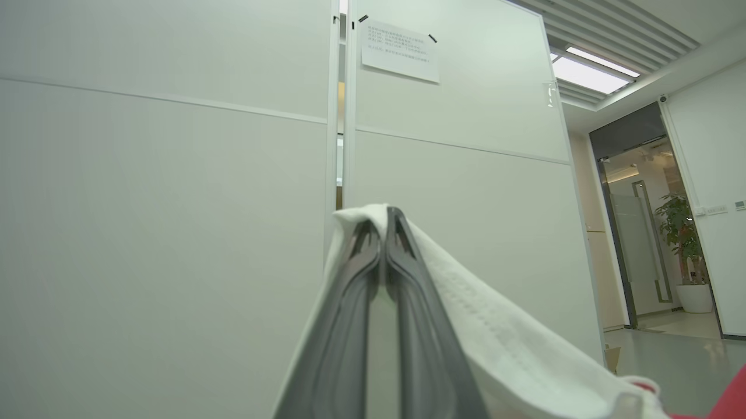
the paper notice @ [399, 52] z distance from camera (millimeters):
1020
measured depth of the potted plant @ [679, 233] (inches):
134.0
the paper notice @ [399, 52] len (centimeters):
30.5
